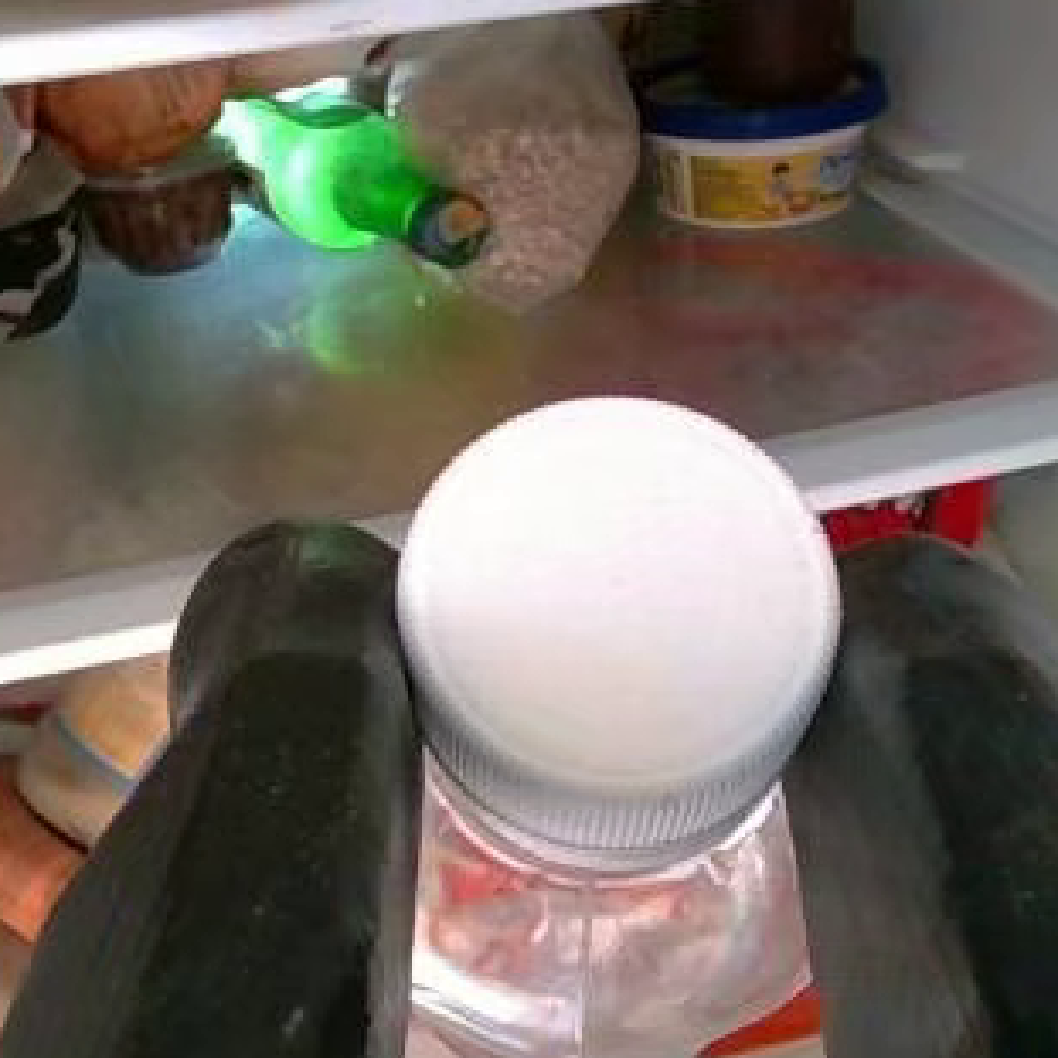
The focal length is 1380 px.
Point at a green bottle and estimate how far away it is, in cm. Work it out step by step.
Pixel: (338, 178)
Endpoints: (300, 236), (397, 131)
Apparent span = √((397 − 300)² + (236 − 131)²) = 143 px
Real span ≈ 6.3 cm
Depth = focal length × real span / apparent span = 1380 × 6.3 / 143 = 60.8 cm
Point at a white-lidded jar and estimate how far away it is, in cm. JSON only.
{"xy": [617, 603], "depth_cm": 8.9}
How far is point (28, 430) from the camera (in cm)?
48.3
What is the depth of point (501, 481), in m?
0.09
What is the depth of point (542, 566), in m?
0.09
